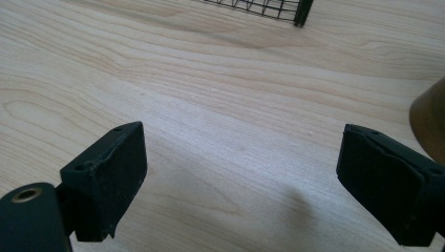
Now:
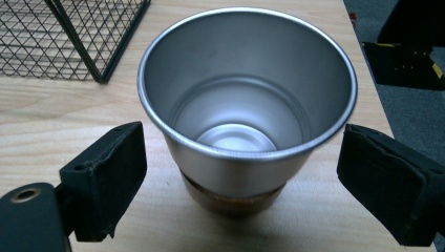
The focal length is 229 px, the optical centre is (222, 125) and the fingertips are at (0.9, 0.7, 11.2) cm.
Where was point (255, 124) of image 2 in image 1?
out of view
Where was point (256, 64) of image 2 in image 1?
out of view
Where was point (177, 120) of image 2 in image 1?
out of view
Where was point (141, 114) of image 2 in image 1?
[348, 64]
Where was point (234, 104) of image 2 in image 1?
out of view
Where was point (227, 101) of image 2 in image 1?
out of view
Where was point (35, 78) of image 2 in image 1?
[226, 7]
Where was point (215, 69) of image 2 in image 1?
out of view
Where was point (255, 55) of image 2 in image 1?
out of view
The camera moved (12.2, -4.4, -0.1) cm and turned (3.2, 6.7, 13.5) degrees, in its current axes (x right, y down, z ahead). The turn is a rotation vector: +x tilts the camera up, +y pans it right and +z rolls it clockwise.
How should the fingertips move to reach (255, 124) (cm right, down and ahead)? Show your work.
In image 1: out of view, so can't triangulate
Depth ~ 14.1 cm
Right of the camera = (x - centre x) * depth / focal length = (255 - 222) * 14.1 / 229 = 2.0 cm
Down from the camera = (y - centre y) * depth / focal length = (124 - 125) * 14.1 / 229 = -0.1 cm
Offset = (right, down, depth) - fingertips = (2.0, -0.1, 14.1) - (0.9, 0.7, 11.2) = (1.1, -0.8, 2.9) cm
If I closed now, would that point be between the fingertips? no
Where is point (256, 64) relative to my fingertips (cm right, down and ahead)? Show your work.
In image 1: out of view, so can't triangulate
Depth ~ 12.1 cm
Right of the camera = (x - centre x) * depth / focal length = (256 - 222) * 12.1 / 229 = 1.8 cm
Down from the camera = (y - centre y) * depth / focal length = (64 - 125) * 12.1 / 229 = -3.2 cm
Offset = (right, down, depth) - fingertips = (1.8, -3.2, 12.1) - (0.9, 0.7, 11.2) = (0.9, -3.9, 0.9) cm
If I closed now, would that point be between the fingertips? no
